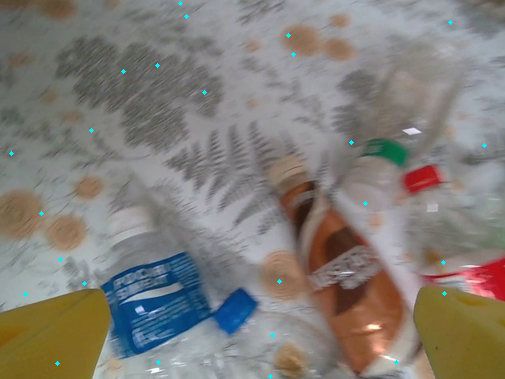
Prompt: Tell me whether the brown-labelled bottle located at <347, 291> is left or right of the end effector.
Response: right

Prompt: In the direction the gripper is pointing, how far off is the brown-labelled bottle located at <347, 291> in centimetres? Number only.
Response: 8.2

